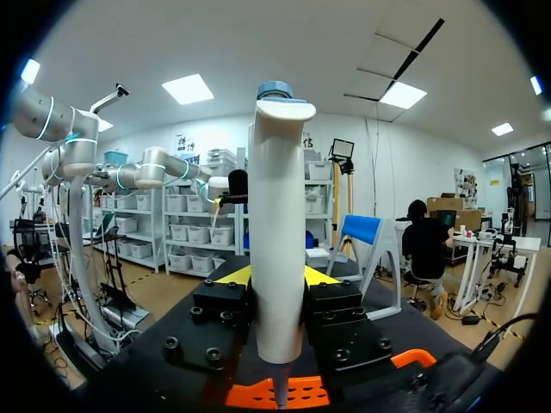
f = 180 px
The estimated depth of the spot at pixel (404, 150) from the camera is 2.69 m.
Seen from the camera, the spot at pixel (312, 124) lies at a depth of 2.76 m.
In this image, the depth of the spot at pixel (145, 323) is roughly 0.73 m.
Between the spot at pixel (378, 110) and the spot at pixel (369, 77), the greater distance from the camera belongs to the spot at pixel (378, 110).
In the real scene, the spot at pixel (201, 213) and the spot at pixel (378, 110) are separated by 3.17 m, point to point.
Between the spot at pixel (201, 213) and the spot at pixel (209, 131), the more distant from the lens is the spot at pixel (209, 131).
The spot at pixel (369, 77) and the spot at pixel (145, 323) sit about 3.20 m from each other.
